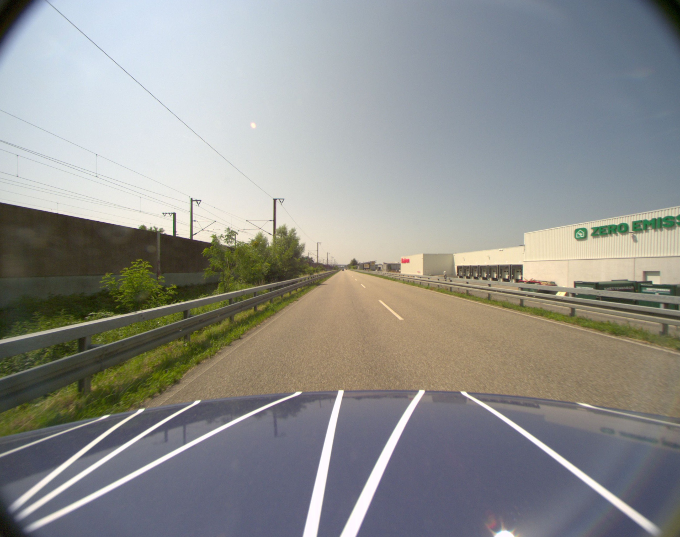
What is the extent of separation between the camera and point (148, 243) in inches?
484

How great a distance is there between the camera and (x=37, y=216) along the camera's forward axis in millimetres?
7850

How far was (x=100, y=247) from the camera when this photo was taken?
32.4 ft

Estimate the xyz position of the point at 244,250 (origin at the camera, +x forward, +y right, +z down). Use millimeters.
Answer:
(12508, -5045, -1074)

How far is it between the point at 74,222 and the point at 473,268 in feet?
266

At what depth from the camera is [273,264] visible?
63.8 feet

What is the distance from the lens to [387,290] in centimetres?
1698

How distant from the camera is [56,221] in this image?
8.39m

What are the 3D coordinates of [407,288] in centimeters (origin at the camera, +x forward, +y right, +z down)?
(1825, 503, 132)

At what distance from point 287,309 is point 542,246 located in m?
36.8

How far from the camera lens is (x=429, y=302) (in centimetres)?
1106

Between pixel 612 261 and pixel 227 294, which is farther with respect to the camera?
pixel 612 261

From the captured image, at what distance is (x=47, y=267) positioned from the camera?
813 cm

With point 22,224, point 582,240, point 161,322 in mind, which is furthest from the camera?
point 582,240

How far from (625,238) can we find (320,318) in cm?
3226

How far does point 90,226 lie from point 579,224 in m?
41.4

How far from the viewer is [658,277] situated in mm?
20780

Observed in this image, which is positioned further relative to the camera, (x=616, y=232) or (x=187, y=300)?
(x=616, y=232)

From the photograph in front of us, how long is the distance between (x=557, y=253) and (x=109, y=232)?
41.9 metres

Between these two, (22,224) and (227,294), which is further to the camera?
(227,294)

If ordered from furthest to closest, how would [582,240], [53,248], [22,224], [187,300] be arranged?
1. [582,240]
2. [187,300]
3. [53,248]
4. [22,224]

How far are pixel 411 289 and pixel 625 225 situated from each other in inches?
937

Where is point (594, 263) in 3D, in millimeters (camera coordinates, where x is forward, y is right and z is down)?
(25633, 27152, -841)
